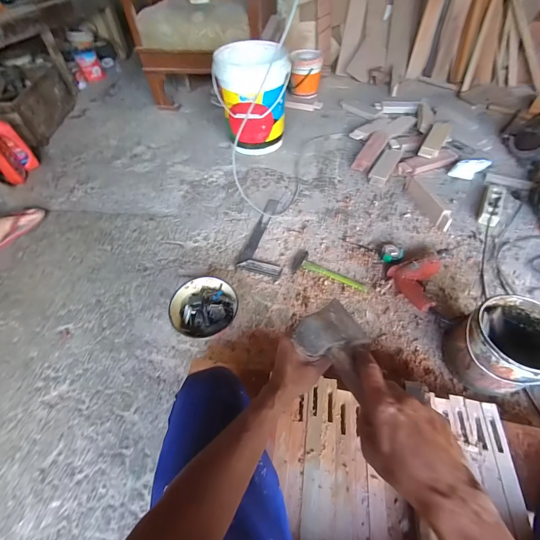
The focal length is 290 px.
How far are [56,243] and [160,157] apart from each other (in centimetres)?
63.3

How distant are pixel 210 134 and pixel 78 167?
0.660 meters

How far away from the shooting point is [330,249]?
3.242 feet

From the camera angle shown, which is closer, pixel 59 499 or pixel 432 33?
pixel 59 499

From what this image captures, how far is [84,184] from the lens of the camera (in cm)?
128.8

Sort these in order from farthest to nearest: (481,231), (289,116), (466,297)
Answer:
(289,116) → (481,231) → (466,297)

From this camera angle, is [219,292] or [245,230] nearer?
[219,292]

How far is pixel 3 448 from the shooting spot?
0.652 m

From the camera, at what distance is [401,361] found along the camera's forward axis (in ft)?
2.462

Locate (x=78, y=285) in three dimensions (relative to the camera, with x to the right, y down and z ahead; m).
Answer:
(-0.623, 0.051, 0.931)

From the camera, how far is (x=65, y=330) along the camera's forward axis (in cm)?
83.6

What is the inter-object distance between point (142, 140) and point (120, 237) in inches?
28.44

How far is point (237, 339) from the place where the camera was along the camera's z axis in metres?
0.818

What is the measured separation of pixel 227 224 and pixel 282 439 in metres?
0.752

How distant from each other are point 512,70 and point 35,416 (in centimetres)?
265.4

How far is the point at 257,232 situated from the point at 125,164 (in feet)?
2.659

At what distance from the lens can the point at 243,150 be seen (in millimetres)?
1328

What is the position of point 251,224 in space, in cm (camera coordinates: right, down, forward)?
(-6.9, -16.9, 107.3)

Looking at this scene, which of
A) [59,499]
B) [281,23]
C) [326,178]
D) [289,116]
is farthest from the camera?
[281,23]

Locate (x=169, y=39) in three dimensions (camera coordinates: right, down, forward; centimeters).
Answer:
(-48.8, -111.9, 139.0)

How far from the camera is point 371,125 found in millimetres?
1433

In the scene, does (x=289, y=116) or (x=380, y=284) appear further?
(x=289, y=116)

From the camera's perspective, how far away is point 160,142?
1.480 m
